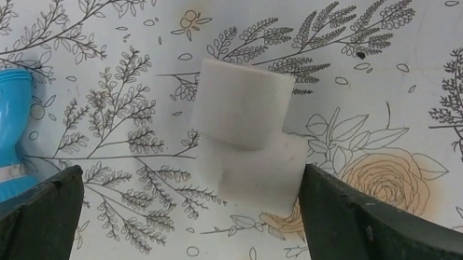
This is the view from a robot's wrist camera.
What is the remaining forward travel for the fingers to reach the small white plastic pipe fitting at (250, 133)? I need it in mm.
~8mm.
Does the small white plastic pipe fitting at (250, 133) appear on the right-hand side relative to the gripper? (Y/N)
Y.
